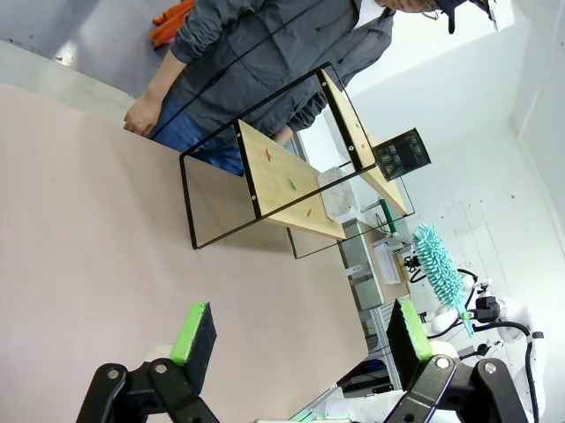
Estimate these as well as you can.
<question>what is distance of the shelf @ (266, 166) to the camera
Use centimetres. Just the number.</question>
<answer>60.0</answer>
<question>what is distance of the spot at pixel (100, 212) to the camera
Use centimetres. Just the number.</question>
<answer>44.5</answer>
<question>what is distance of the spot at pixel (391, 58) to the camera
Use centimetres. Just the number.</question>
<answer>225.4</answer>
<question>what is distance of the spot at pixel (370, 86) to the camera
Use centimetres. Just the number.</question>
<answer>252.6</answer>
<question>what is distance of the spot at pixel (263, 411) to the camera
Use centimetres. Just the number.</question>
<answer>56.1</answer>
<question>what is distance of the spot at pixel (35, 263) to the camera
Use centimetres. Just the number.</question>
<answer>32.1</answer>
